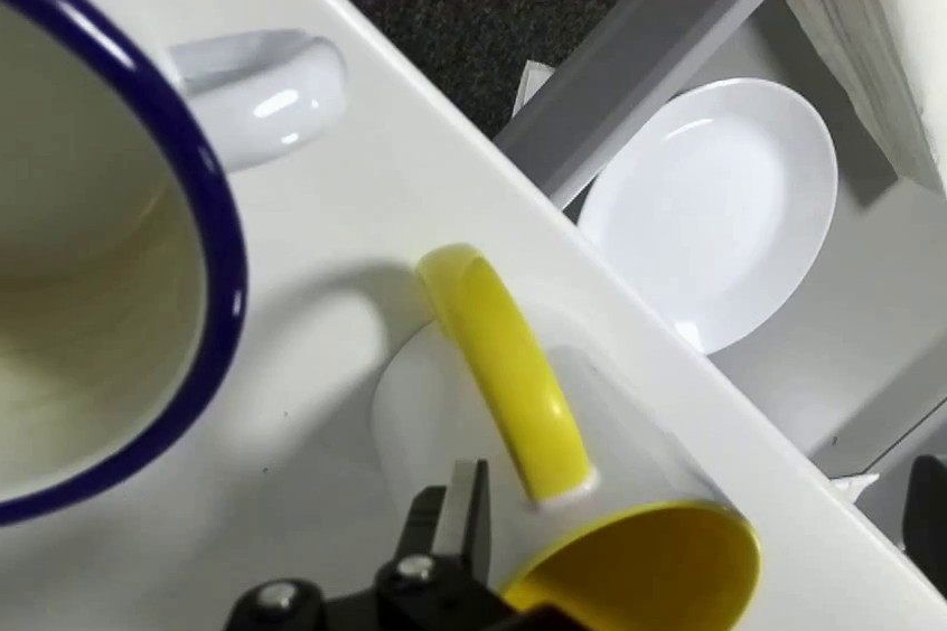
Which one is more distant from the lens: the cup near column 625, row 545 or the white plate near column 704, row 217? Reply in plain English. That would be the white plate.
How much distance separates the camera from the yellow handle near column 476, row 310? Reply in plain English. Looks like 0.17 m.
How far apart are the white plate near column 704, row 217 and the cup near column 625, row 545 in real space, point to point? Reply in plain English. About 0.32 m apart.
